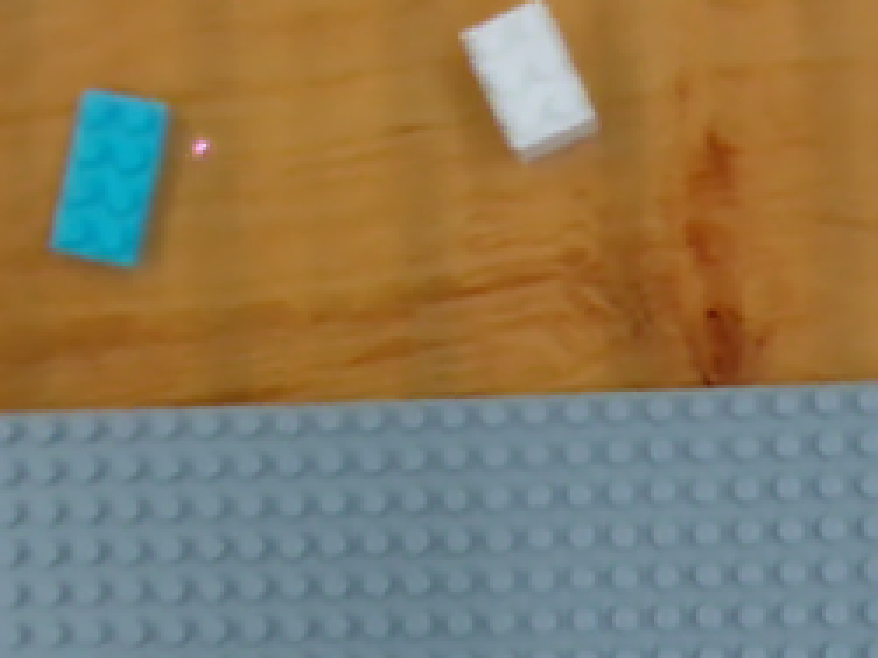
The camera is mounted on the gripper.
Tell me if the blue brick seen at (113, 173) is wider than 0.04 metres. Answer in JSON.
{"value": false}
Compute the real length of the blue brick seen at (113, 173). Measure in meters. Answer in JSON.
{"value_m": 0.032}
